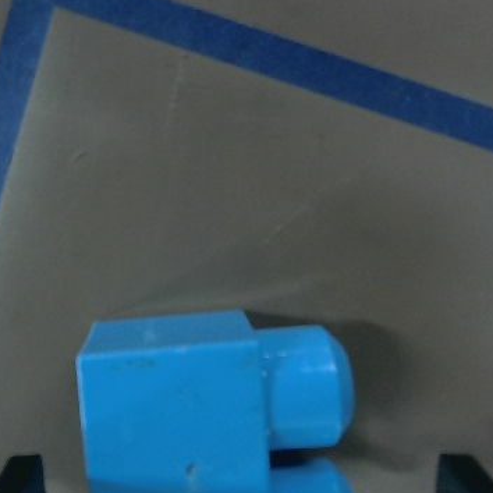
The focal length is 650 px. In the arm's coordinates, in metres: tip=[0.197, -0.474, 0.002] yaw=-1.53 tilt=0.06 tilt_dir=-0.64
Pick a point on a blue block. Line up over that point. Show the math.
Blue block: at (188, 397)
Spot straight below the gripper: (244, 468)
Offset right in the image ≈ -0.014 m
Offset up in the image ≈ 0.027 m
Image right, in the arm's axes = (cos(yaw), sin(yaw)) = (cos(-1.53), sin(-1.53)) = (0.041, -0.999)
Image up, in the arm's axes = (-sin(yaw), cos(yaw)) = (0.999, 0.041)
Move = offset right * image right + offset up * image up = -0.014 * (0.041, -0.999) + 0.027 * (0.999, 0.041) = (0.026, 0.015) m
Goal = tip + move = (0.197, -0.474) + (0.026, 0.015) = (0.223, -0.459) m
Length of the move = sqrt(0.026^2 + 0.015^2) = 0.030 m
Lined up already (within 0.02 m)? 0.030 >= 0.02, so no
